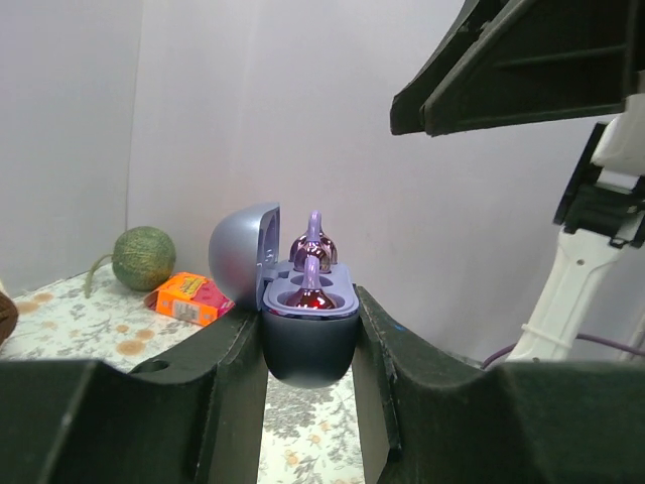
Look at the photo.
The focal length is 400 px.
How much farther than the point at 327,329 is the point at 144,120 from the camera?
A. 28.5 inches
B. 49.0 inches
A. 28.5 inches
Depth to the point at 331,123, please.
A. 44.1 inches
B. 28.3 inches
B. 28.3 inches
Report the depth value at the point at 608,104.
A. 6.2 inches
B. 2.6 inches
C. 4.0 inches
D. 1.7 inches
A. 6.2 inches
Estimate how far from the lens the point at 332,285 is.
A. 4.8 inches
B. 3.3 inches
A. 4.8 inches
